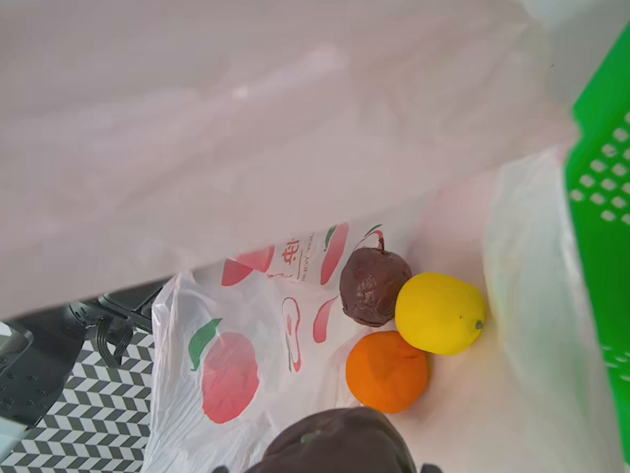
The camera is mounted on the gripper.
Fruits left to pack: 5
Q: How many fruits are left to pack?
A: 5 fruits
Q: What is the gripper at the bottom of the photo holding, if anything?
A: Nothing that can be seen
Q: Estimate depth: pixel (363, 339).
A: About 0.326 metres
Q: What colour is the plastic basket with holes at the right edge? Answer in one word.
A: Green
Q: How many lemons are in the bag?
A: Just one
